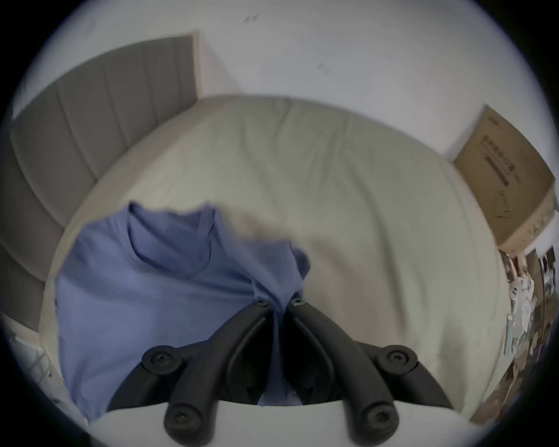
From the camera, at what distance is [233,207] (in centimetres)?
23.5

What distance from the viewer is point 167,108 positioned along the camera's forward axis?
0.434 m

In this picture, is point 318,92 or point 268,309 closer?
point 268,309

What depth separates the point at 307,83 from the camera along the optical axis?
54.7 cm

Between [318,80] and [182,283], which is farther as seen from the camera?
[318,80]

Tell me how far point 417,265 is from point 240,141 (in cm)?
42.4

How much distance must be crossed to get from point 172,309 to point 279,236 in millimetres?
160

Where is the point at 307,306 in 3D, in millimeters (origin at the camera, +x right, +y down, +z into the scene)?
(16, 46, 85)

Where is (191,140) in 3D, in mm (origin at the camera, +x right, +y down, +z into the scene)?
(-222, -210, 344)

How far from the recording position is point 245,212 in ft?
0.763

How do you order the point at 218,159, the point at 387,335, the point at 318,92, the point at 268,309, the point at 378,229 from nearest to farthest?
the point at 268,309, the point at 387,335, the point at 378,229, the point at 218,159, the point at 318,92

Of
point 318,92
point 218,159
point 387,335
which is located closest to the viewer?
point 387,335

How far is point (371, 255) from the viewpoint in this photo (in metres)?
0.210

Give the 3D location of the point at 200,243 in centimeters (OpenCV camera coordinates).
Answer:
(-9.8, 2.4, 19.0)

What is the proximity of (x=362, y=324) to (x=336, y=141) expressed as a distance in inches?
15.78

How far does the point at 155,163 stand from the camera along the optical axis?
0.959ft

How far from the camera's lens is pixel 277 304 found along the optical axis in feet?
0.308

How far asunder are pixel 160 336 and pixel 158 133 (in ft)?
1.821

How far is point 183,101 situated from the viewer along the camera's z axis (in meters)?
0.501

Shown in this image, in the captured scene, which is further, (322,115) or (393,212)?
(322,115)

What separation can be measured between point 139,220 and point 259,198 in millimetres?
196

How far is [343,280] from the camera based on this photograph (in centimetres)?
18.8

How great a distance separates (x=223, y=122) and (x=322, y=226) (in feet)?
1.353
